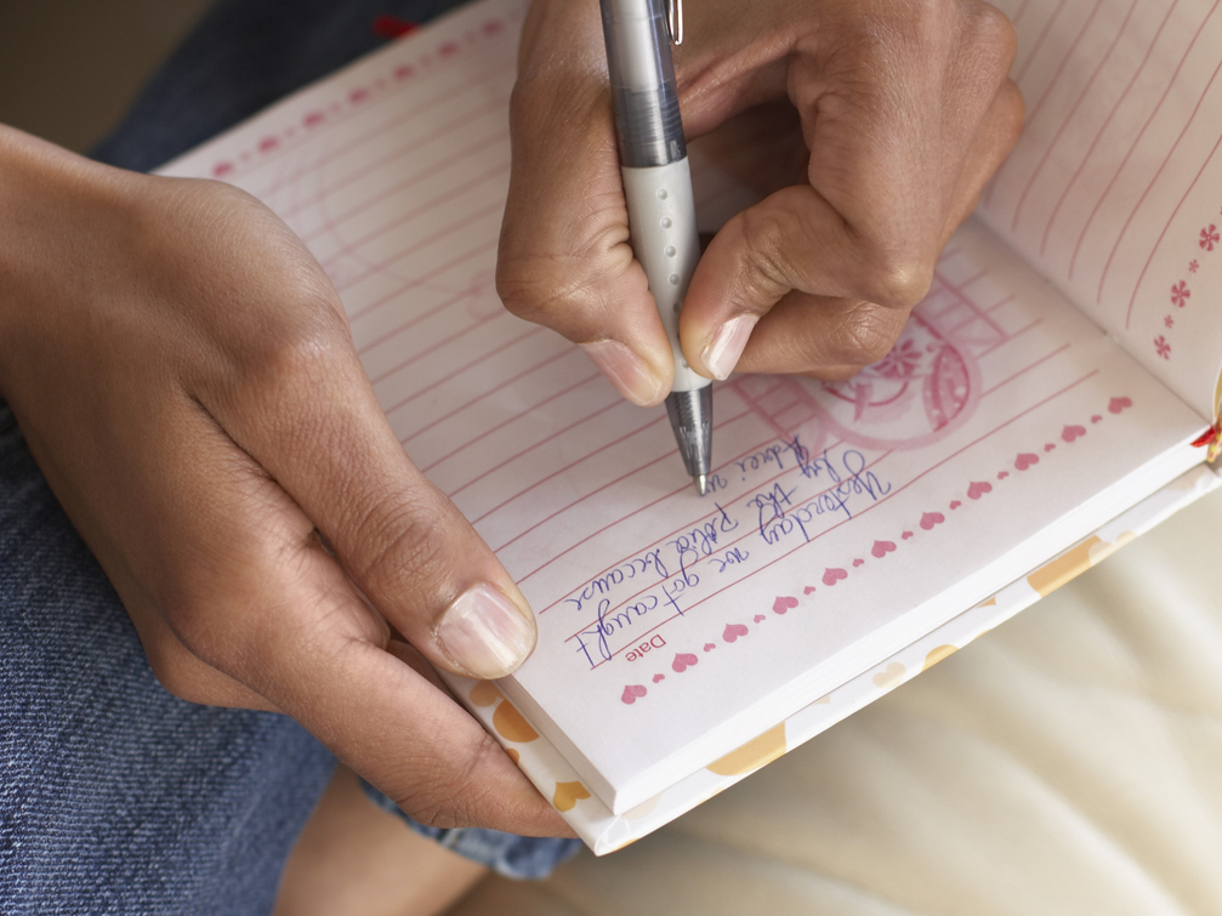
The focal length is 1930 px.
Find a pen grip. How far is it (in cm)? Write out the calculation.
Position in the image: (665, 248)
Endpoints: (655, 168), (683, 391)
Size in the image = √((683 − 655)² + (391 − 168)²) = 225 px
True size ≈ 3.5 cm
Distance from the camera = focal length × true size / size in the image = 1930 × 3.5 / 225 = 30.0 cm
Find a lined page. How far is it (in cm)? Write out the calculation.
Position in the image: (607, 468)
Endpoints: (166, 168), (1000, 584)
Size in the image = √((1000 − 166)² + (584 − 168)²) = 932 px
True size ≈ 15.4 cm
Distance from the camera = focal length × true size / size in the image = 1930 × 15.4 / 932 = 31.9 cm
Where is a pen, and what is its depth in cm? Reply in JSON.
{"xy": [642, 34], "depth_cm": 28.9}
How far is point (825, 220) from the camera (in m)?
0.299
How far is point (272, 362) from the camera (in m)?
0.294
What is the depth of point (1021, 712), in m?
0.396
